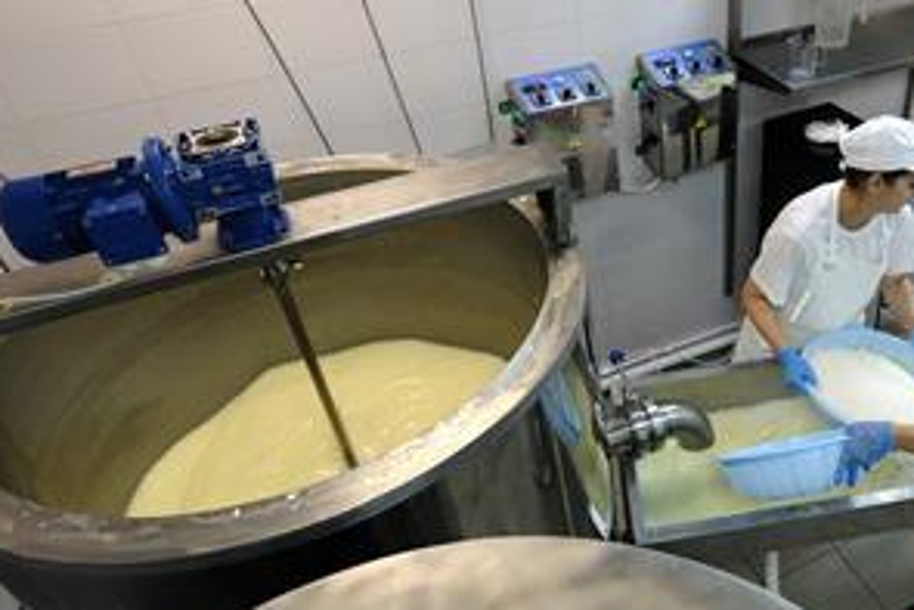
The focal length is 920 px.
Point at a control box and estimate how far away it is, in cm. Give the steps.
Location: (686, 106)
Edges: (673, 178), (698, 41)
Apparent size = √((698 − 673)² + (178 − 41)²) = 139 px
Physical size ≈ 41.6 cm
Distance from the camera = focal length × physical size / apparent size = 920 × 41.6 / 139 = 275.3 cm
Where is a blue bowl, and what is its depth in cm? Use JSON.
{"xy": [884, 351], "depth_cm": 229.8}
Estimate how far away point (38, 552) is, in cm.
121.7
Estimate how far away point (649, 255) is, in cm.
320.2
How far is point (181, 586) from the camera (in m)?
1.232
